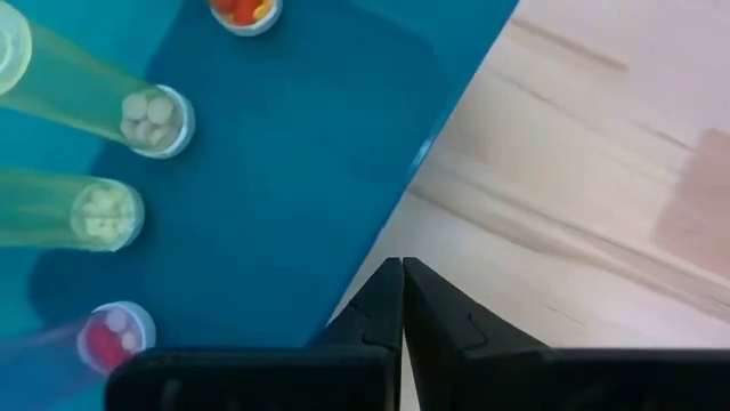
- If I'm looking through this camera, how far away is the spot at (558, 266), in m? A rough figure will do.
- Close to 0.13 m.
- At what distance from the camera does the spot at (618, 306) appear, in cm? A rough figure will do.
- Somewhere near 13 cm.
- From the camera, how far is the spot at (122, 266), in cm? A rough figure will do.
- Approximately 14 cm.
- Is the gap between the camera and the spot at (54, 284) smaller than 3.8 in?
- no
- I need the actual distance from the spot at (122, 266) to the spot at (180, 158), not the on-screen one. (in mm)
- I get 47 mm.
